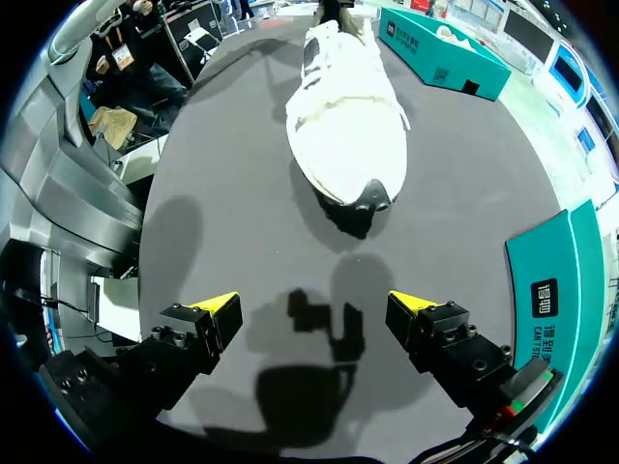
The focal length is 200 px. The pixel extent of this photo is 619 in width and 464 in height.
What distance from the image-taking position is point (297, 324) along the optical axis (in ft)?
0.714

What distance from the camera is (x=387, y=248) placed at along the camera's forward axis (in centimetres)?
24.3

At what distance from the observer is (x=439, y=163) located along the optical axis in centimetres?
28.3

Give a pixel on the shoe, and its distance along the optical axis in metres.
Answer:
(347, 127), 0.141 metres

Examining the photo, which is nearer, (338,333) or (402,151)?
(402,151)

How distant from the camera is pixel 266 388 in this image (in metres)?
0.188

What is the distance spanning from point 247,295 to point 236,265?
0.135 feet

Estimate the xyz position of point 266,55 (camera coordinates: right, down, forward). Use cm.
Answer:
(-14.1, -49.7, 44.9)

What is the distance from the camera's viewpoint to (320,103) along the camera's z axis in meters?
0.143

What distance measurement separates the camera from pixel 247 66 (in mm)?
430

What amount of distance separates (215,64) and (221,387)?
821 mm

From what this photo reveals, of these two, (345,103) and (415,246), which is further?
(415,246)

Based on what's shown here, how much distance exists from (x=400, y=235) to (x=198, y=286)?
10.93 inches

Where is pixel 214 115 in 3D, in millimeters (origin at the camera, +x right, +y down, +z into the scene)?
(-210, -226, 355)

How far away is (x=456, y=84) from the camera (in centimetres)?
34.1

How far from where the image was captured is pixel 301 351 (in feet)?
0.675

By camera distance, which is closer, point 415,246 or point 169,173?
point 415,246

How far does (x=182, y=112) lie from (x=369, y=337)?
23.28 inches
